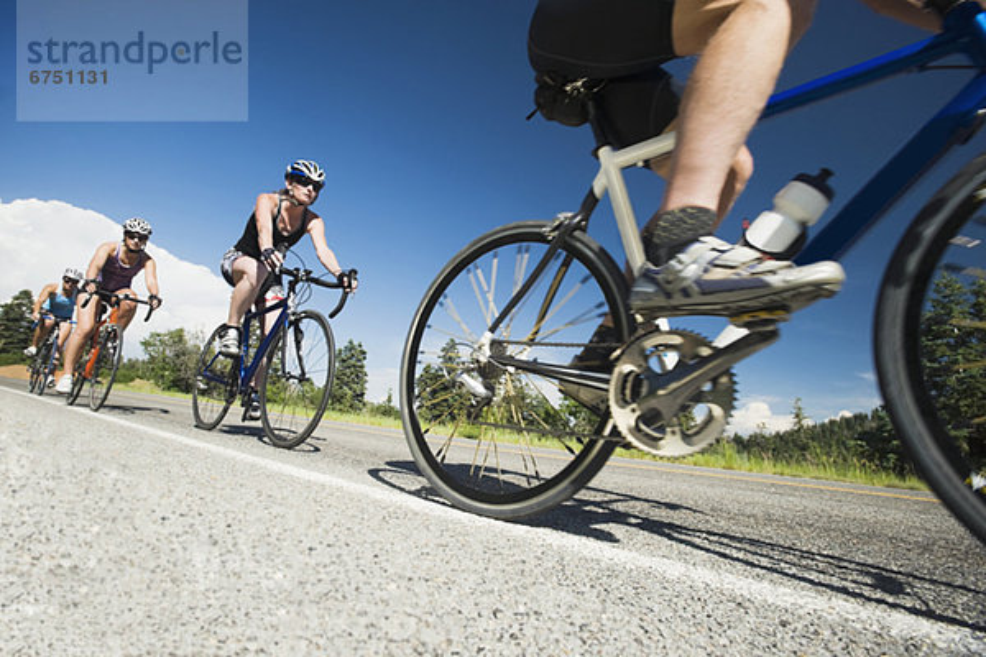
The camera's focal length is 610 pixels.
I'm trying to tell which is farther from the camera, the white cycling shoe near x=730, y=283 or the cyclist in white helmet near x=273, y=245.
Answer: The cyclist in white helmet
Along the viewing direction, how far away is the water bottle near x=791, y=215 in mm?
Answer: 965 millimetres
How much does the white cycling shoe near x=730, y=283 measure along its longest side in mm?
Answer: 331 millimetres
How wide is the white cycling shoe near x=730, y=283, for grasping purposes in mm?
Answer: 116 millimetres
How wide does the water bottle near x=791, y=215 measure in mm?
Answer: 72 millimetres
